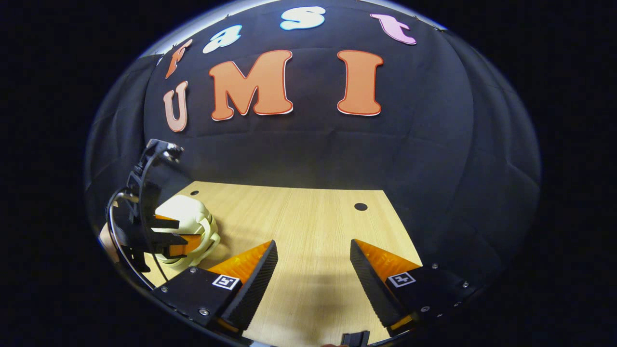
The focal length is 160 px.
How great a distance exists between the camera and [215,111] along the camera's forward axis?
1.644 ft

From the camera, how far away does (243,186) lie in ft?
2.46

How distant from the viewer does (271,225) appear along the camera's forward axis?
495 mm

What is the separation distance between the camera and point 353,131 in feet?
1.77

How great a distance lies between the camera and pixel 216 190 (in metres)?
0.70

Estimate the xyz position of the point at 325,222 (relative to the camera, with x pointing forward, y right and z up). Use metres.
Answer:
(0.510, 0.054, -0.175)

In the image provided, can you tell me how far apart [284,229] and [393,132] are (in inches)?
22.59

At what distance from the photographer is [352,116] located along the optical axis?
1.648ft

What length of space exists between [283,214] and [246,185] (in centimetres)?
32.3

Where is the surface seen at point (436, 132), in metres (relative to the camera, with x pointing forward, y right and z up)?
(0.477, 0.558, 0.226)

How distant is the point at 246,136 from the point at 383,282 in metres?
0.65

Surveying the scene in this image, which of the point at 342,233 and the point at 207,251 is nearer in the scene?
the point at 207,251

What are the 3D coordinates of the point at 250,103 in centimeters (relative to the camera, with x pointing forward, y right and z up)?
(48.7, -22.0, 31.5)

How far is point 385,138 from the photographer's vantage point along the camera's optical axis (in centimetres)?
53.8

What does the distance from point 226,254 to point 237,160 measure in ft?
1.53

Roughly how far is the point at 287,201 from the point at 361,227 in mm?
319

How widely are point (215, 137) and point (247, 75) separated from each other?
0.34 m

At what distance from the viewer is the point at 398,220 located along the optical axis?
1.600ft

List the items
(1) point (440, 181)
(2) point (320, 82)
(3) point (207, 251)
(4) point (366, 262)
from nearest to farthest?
1. (4) point (366, 262)
2. (3) point (207, 251)
3. (2) point (320, 82)
4. (1) point (440, 181)

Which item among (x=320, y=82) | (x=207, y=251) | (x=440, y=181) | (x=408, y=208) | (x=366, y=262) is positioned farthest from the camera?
(x=408, y=208)

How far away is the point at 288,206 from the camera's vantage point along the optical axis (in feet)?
1.95

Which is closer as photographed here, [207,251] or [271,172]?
[207,251]

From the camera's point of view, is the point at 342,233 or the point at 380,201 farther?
the point at 380,201
